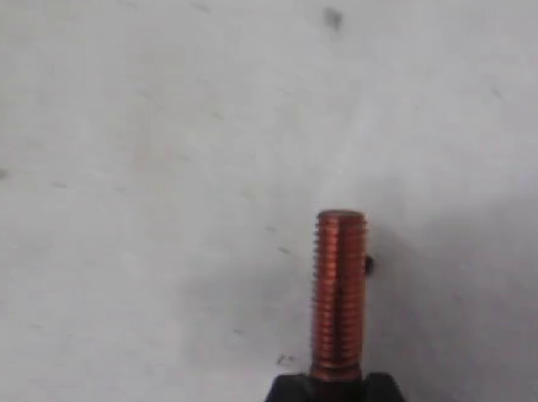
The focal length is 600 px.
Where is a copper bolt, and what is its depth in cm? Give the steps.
Pixel: (337, 285)
Endpoints: (336, 380), (343, 211)
Size in pixels = √((343 - 336)² + (380 - 211)²) = 169 px
Actual size ≈ 2.8 cm
Distance from the camera = focal length · actual size / size in pixels = 600 · 2.8 / 169 = 9.9 cm
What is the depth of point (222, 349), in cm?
13.4
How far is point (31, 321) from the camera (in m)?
0.136
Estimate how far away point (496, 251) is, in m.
0.121
